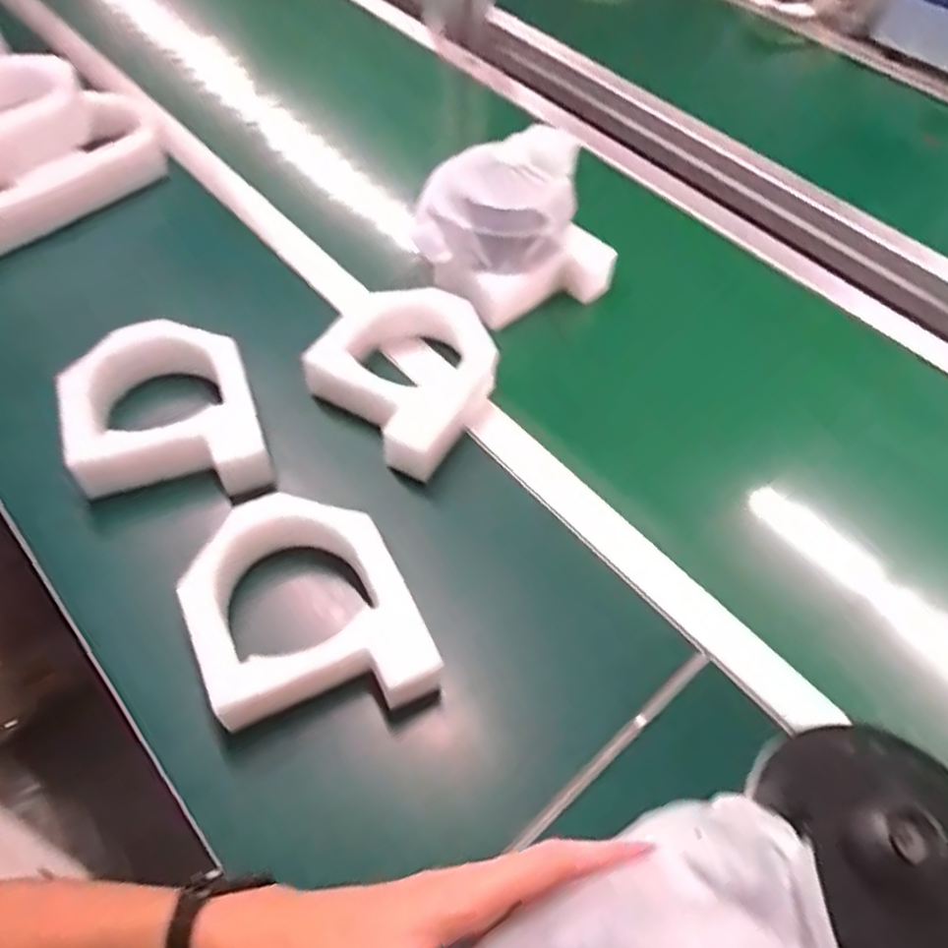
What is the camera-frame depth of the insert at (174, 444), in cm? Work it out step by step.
Opposite edges: (58, 410), (256, 410)
True size across the line of sight ~ 17.0 cm
Size in pixels = 256 - 58 = 198 px
Focal length ~ 700 px
Depth = focal length * true size / size in pixels = 700 * 17.0 / 198 = 60.1 cm
